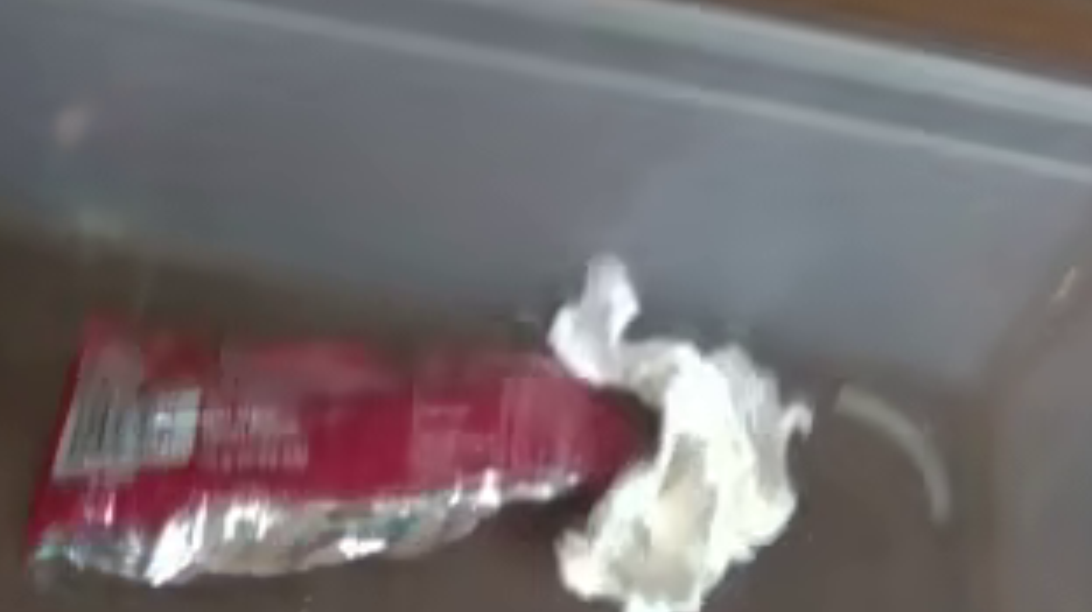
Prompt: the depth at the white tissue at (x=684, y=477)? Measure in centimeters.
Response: Somewhere near 24.5 cm.

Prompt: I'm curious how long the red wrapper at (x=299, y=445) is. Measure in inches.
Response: Best guess, 4.3 in.

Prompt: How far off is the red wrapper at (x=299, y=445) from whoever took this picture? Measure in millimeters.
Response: I'd say 239 mm.

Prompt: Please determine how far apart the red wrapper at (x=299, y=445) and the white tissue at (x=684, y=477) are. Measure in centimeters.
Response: About 8.2 cm apart.

